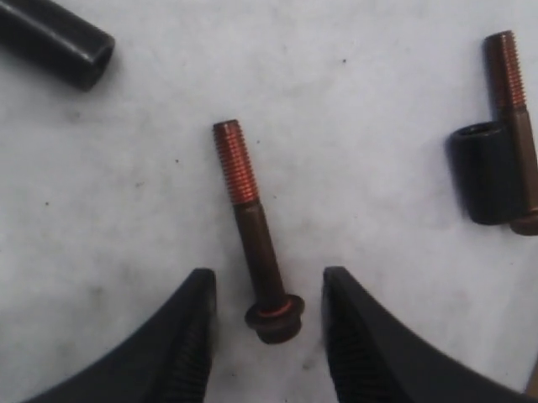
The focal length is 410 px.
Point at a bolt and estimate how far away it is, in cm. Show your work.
Pixel: (256, 243)
Opposite edges: (246, 144), (280, 342)
Size in pixels = sqrt((280 - 246)^2 + (342 - 144)^2) = 201 px
Physical size ≈ 6.5 cm
Depth = focal length * physical size / size in pixels = 410 * 6.5 / 201 = 13.3 cm
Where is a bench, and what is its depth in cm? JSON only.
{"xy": [378, 84], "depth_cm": 14.4}
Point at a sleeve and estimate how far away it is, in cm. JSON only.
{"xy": [55, 38], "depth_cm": 10.7}
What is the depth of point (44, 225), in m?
0.127
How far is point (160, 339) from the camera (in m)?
0.079
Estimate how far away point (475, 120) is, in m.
0.155
